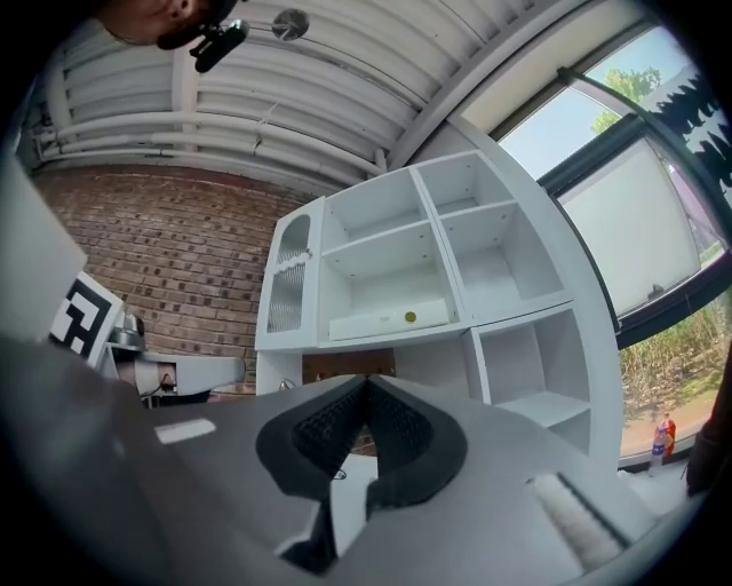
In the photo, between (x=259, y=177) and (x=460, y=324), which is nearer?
(x=460, y=324)

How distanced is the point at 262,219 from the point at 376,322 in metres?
1.078

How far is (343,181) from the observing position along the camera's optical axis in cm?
118.7

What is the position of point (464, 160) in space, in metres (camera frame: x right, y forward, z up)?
(0.376, 0.529, 0.510)

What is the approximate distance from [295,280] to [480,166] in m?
0.819

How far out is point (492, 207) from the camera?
0.410 meters

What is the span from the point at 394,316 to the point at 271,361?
0.502m

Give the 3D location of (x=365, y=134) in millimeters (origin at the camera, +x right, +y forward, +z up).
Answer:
(-30, 1146, 1302)

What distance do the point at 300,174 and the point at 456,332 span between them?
4.669ft

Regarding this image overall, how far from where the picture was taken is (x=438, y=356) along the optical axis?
843mm

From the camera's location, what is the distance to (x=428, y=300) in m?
0.625

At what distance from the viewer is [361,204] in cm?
74.0

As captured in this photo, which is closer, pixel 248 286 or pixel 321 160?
pixel 248 286

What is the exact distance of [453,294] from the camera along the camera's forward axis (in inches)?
15.16

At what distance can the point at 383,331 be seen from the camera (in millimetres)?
417

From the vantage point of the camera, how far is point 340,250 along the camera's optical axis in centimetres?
56.5

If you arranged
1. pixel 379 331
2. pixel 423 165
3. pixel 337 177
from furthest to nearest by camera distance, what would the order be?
pixel 337 177 > pixel 423 165 > pixel 379 331

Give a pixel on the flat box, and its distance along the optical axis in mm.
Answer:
(388, 318), 419 mm
